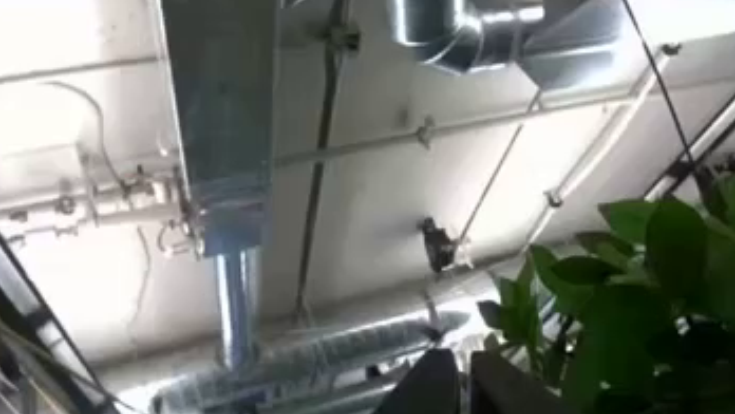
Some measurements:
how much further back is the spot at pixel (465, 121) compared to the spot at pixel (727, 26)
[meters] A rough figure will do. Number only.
0.7

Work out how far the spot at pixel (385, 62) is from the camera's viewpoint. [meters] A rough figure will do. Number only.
2.7

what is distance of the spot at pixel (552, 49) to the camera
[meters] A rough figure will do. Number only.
2.2

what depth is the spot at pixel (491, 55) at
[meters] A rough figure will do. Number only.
2.2

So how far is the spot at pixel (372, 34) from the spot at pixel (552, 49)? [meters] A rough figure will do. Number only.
0.7

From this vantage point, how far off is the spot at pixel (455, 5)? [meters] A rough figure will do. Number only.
2.0

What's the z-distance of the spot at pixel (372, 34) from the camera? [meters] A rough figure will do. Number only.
2.6

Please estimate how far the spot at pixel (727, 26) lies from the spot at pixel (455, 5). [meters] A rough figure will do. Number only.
1.1

